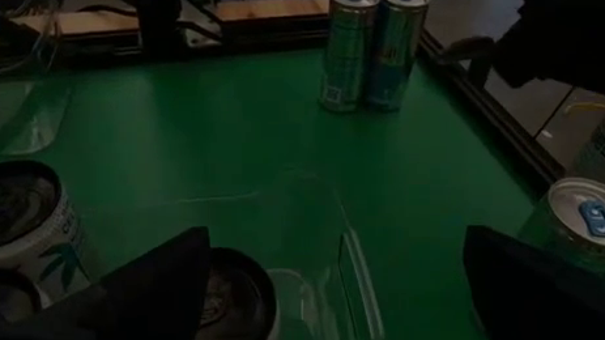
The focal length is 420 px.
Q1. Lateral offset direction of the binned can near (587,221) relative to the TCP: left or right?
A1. right

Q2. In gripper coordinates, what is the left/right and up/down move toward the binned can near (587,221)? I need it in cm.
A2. right 15.9 cm, then down 5.4 cm

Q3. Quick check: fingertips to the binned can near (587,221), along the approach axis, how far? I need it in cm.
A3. approximately 11.6 cm

